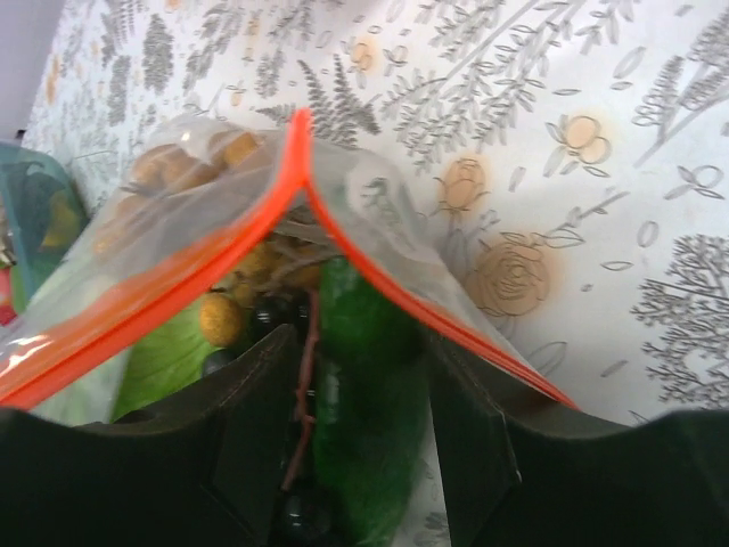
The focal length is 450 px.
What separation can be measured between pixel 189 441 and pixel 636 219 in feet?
0.430

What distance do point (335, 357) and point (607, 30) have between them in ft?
0.427

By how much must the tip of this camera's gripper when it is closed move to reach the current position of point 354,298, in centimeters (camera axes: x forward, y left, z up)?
(-0.3, 0.2, 1.3)

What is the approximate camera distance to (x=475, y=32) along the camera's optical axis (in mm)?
162

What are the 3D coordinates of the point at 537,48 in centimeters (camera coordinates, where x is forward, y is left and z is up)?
(14.7, -5.7, 7.6)

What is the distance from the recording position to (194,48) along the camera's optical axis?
306 mm

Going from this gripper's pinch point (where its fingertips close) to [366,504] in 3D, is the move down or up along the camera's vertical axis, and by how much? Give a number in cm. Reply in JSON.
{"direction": "down", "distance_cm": 5.8}

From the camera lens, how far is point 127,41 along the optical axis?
390 millimetres

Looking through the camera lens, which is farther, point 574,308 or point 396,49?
point 396,49

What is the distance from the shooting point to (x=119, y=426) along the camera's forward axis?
6.7 cm

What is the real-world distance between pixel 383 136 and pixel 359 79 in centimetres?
3.1

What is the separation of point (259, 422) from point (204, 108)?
266 millimetres

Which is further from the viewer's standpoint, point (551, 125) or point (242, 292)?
point (242, 292)

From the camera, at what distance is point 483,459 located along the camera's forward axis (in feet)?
0.256

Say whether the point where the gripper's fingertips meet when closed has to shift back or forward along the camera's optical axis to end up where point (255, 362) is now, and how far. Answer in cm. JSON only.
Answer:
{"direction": "back", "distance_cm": 4.2}

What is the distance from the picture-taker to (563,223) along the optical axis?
0.145 metres

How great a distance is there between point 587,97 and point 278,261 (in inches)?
4.63

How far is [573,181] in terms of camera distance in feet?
0.465

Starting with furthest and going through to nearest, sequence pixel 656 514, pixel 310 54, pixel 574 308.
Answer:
pixel 310 54, pixel 574 308, pixel 656 514

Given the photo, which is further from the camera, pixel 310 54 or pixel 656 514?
pixel 310 54

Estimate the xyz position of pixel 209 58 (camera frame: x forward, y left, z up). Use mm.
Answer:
(294, 103, 146)

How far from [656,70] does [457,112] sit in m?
0.065

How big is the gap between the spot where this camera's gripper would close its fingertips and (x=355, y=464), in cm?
4.3

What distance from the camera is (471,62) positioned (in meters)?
0.163

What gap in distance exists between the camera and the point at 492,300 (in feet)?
0.538

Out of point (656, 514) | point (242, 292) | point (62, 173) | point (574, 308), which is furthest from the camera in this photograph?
point (62, 173)

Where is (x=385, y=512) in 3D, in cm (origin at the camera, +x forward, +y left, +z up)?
(15.7, -0.7, -8.3)
